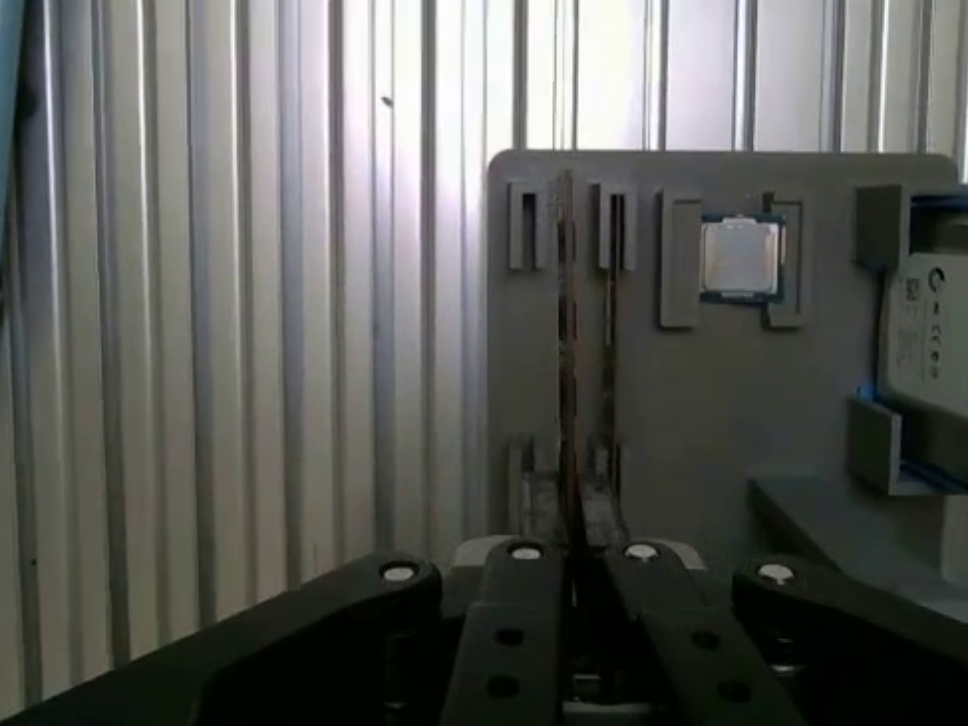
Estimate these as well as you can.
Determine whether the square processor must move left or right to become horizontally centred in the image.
Left.
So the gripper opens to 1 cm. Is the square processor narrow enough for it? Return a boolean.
False
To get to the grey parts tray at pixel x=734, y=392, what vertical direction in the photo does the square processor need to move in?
Down.
